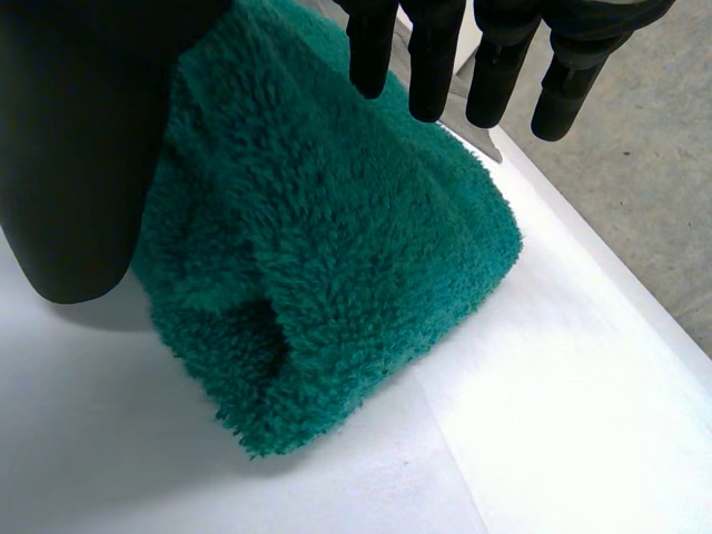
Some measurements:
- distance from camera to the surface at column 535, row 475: 16 cm
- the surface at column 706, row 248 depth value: 53 cm
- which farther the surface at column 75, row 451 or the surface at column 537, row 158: the surface at column 537, row 158
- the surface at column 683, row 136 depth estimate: 57 cm
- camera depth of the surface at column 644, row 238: 59 cm
